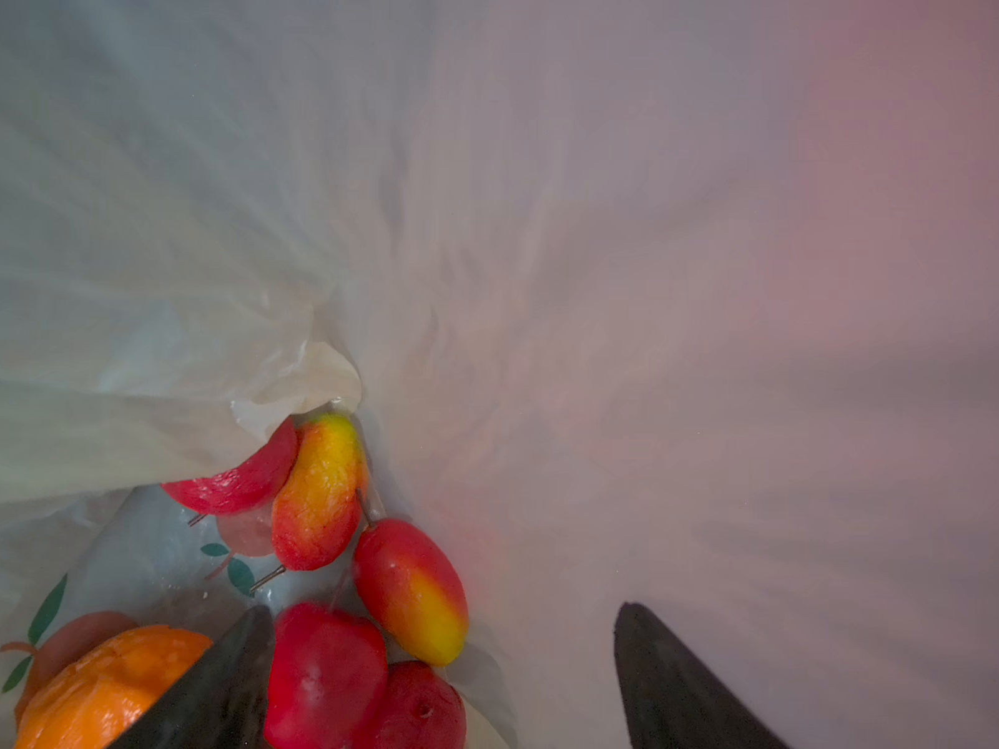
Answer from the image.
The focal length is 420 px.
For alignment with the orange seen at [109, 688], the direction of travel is left.
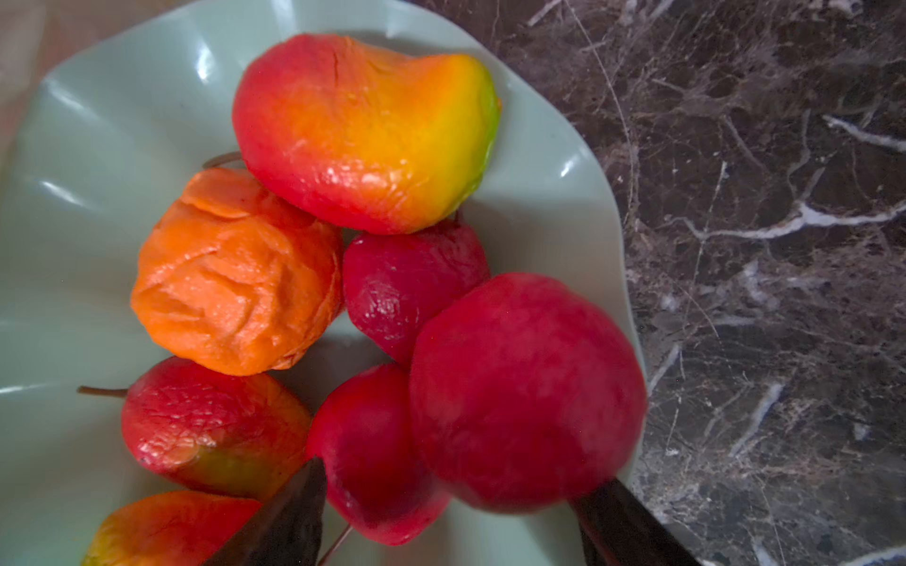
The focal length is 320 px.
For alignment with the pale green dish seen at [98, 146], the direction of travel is left.
